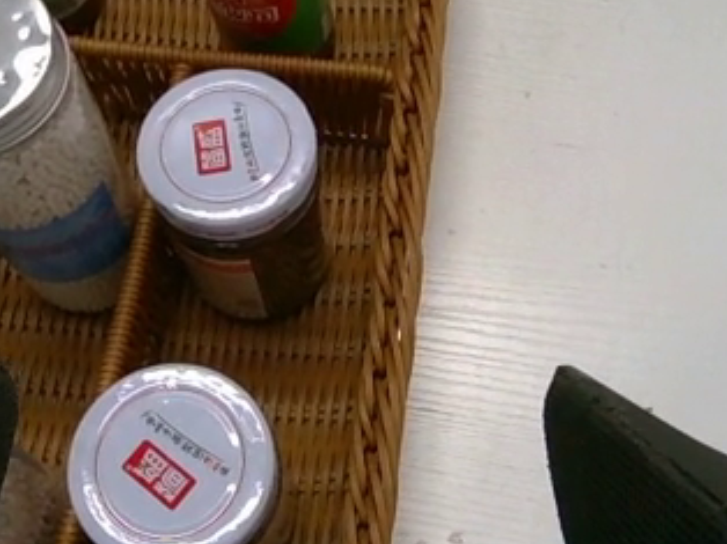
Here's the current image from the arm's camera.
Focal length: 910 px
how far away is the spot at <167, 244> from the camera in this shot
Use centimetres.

approx. 36.3 cm

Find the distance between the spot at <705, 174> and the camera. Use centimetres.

approx. 41.5 cm

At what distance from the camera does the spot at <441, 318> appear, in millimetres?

approx. 389 mm

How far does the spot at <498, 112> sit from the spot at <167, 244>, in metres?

approx. 0.168 m

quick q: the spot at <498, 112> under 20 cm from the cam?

no

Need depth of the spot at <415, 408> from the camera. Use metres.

approx. 0.374 m

